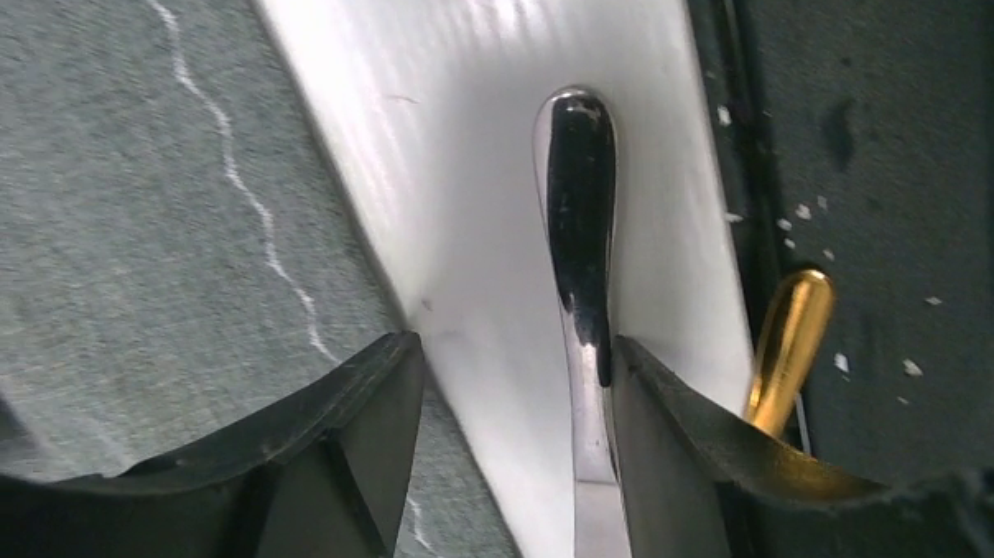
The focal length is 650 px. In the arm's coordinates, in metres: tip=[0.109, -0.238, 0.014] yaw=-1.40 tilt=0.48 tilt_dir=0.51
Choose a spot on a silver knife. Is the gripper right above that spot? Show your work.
Silver knife: pixel (576, 160)
Going straight down, the gripper lands at: (517, 335)
Gap right in the image ≈ 0.014 m
Gap up in the image ≈ 0.044 m
Image right, in the arm's axes = (cos(yaw), sin(yaw)) = (cos(-1.40), sin(-1.40)) = (0.170, -0.985)
Image up, in the arm's axes = (-sin(yaw), cos(yaw)) = (0.985, 0.170)
Move = gap right · image right + gap up · image up = 0.014 · (0.170, -0.985) + 0.044 · (0.985, 0.170) = (0.046, -0.006) m
New position = tip + move = (0.109, -0.238) + (0.046, -0.006) = (0.155, -0.244) m
Length of the move = √(0.046² + (-0.006)²) = 0.046 m
Lined up (within 0.02 m)? 0.046 ≥ 0.02, so no
